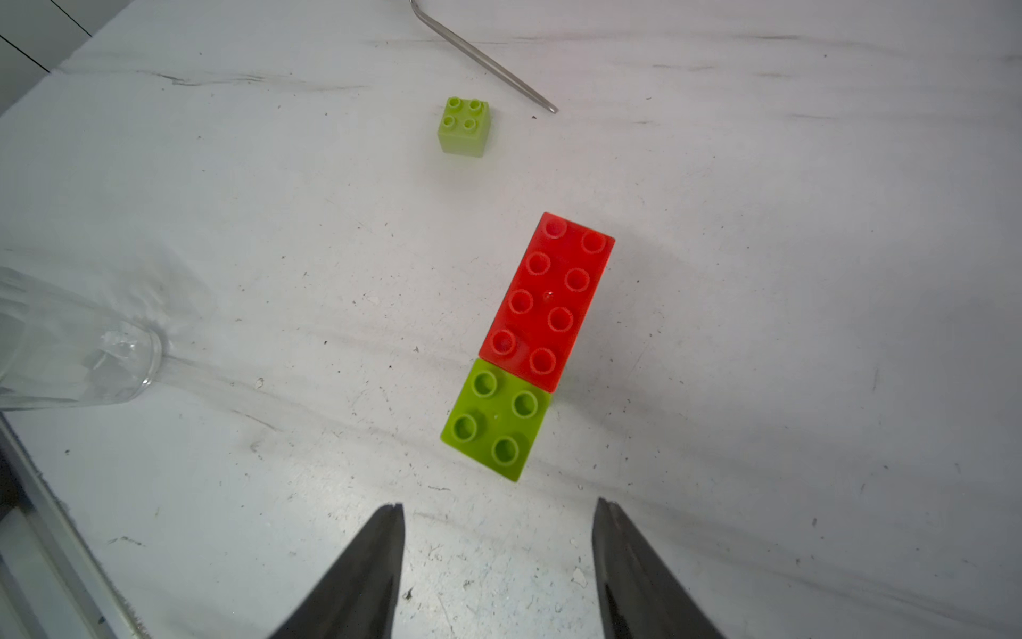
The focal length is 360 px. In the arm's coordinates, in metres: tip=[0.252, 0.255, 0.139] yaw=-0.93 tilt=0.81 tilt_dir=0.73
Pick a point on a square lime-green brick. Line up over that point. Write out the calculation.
Square lime-green brick: at (499, 422)
Going straight down, the gripper lands at: (518, 488)
Error right in the image ≈ -0.002 m
Error up in the image ≈ 0.027 m
Image right, in the arm's axes = (cos(yaw), sin(yaw)) = (cos(-0.93), sin(-0.93)) = (0.598, -0.802)
Image up, in the arm's axes = (-sin(yaw), cos(yaw)) = (0.802, 0.598)
Move = error right × image right + error up × image up = -0.002 × (0.598, -0.802) + 0.027 × (0.802, 0.598) = (0.020, 0.018) m
Goal = tip + move = (0.252, 0.255) + (0.020, 0.018) = (0.272, 0.273) m
Length of the move = √(0.020² + 0.018²) = 0.027 m
Lined up before the move (within 0.02 m)? 0.027 ≥ 0.02, so no
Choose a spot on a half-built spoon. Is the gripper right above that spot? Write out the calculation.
Half-built spoon: at (545, 301)
Going straight down, the gripper lands at: (518, 488)
Error right in the image ≈ 0.015 m
Error up in the image ≈ 0.069 m
Image right, in the arm's axes = (cos(yaw), sin(yaw)) = (cos(-0.93), sin(-0.93)) = (0.598, -0.802)
Image up, in the arm's axes = (-sin(yaw), cos(yaw)) = (0.802, 0.598)
Move = error right × image right + error up × image up = 0.015 × (0.598, -0.802) + 0.069 × (0.802, 0.598) = (0.064, 0.029) m
Goal = tip + move = (0.252, 0.255) + (0.064, 0.029) = (0.316, 0.284) m
Length of the move = √(0.064² + 0.029²) = 0.070 m
Lined up (within 0.02 m)? 0.070 ≥ 0.02, so no
